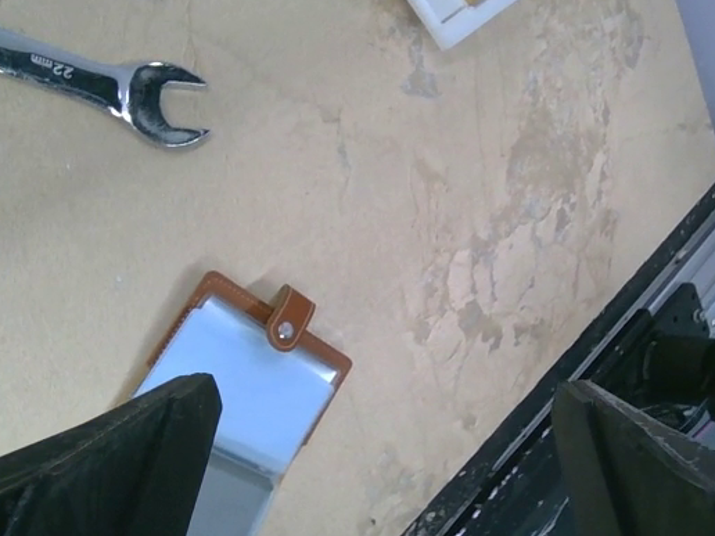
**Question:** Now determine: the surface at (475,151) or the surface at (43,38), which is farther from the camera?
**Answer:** The surface at (475,151).

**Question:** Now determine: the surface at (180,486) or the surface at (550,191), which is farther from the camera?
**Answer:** The surface at (550,191).

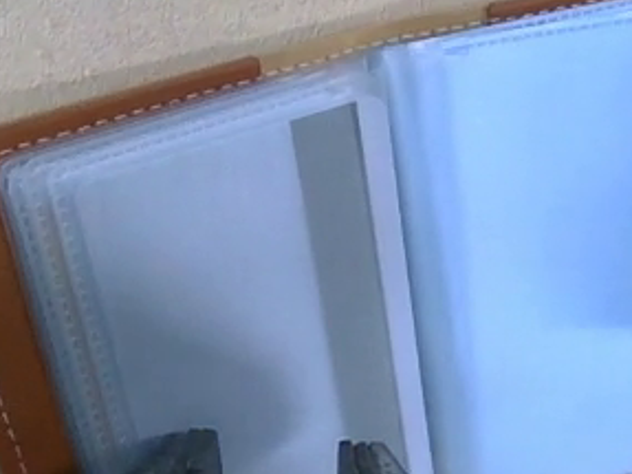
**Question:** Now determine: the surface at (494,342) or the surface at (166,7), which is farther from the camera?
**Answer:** The surface at (494,342).

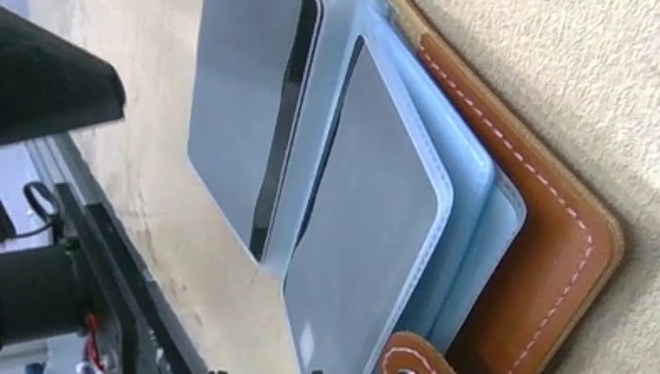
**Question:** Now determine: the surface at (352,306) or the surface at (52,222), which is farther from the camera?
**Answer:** The surface at (52,222).

